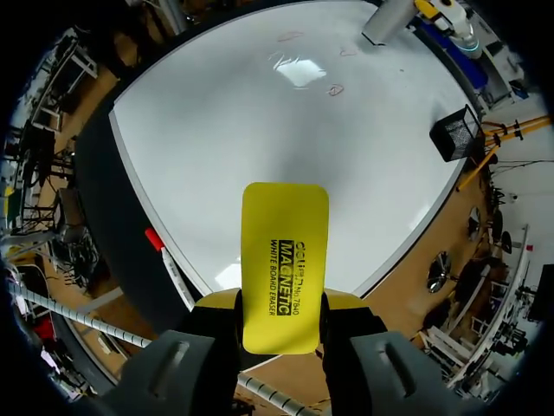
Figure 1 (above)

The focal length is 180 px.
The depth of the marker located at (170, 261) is twenty-two centimetres.
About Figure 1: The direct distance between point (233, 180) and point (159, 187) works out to twelve centimetres.
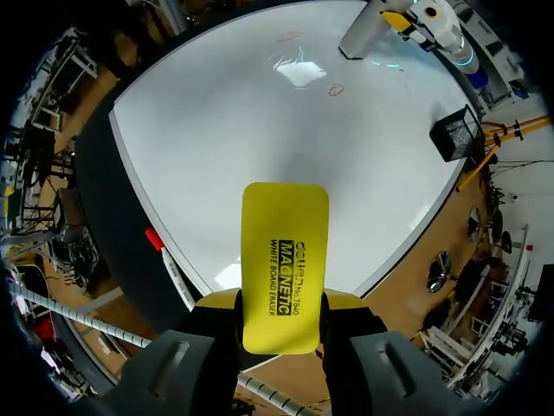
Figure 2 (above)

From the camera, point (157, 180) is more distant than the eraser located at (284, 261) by thirteen centimetres.
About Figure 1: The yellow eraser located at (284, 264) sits nine centimetres from the camera.
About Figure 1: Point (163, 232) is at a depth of twenty-two centimetres.
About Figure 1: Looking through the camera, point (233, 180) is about twenty-three centimetres away.
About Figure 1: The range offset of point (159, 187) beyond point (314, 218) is thirteen centimetres.
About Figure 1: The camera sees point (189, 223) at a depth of twenty-three centimetres.
